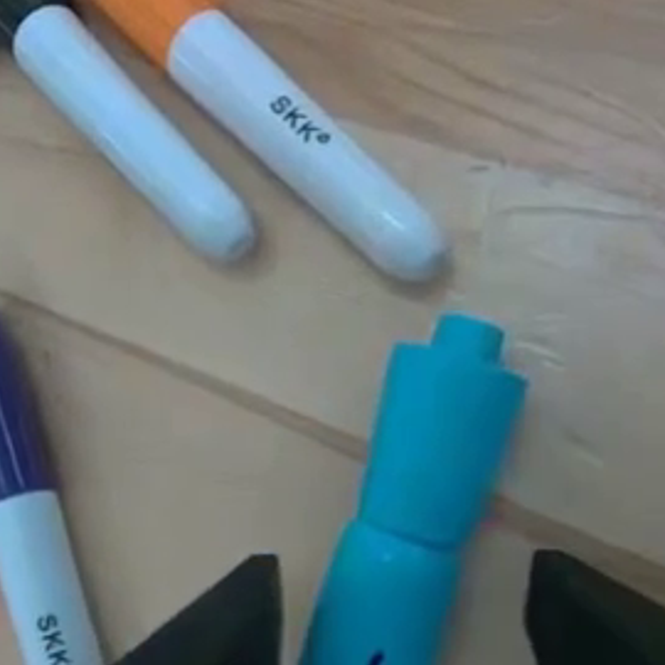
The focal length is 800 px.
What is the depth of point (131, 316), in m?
0.119
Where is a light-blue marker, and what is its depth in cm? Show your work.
Location: (439, 439)
Endpoints: (320, 586), (447, 625)
Size in pixels = √((447 − 320)² + (625 − 586)²) = 133 px
Physical size ≈ 1.6 cm
Distance = focal length × physical size ÷ size in pixels = 800 × 1.6 ÷ 133 = 9.6 cm
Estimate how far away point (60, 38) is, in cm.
11.2
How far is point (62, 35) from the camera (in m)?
0.112
